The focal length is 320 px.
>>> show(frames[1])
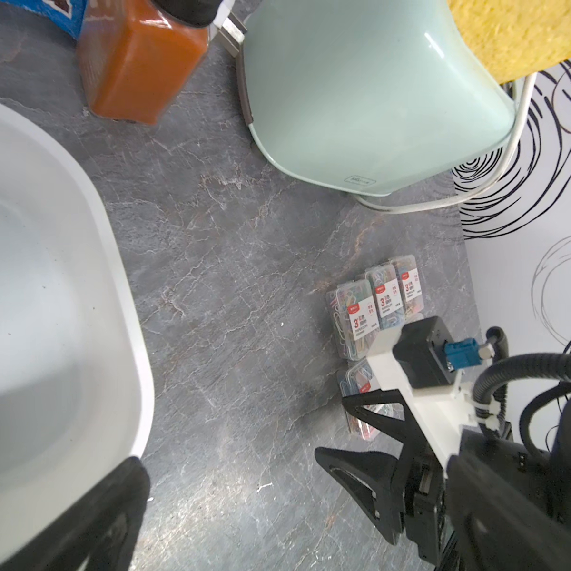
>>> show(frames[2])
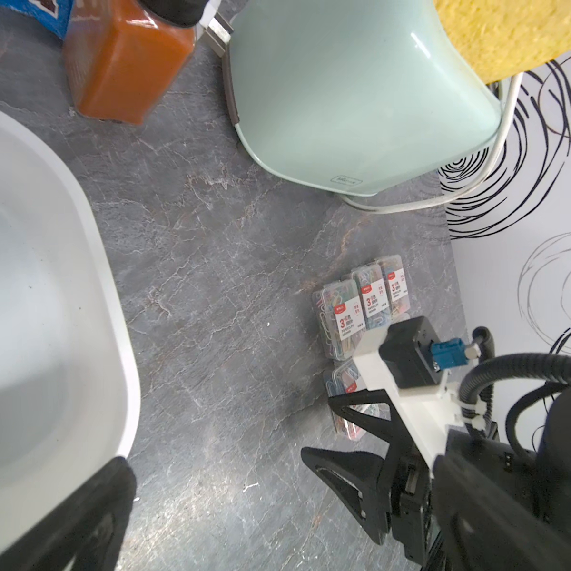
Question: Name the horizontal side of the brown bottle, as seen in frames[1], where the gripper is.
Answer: right

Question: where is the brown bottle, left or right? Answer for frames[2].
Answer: left

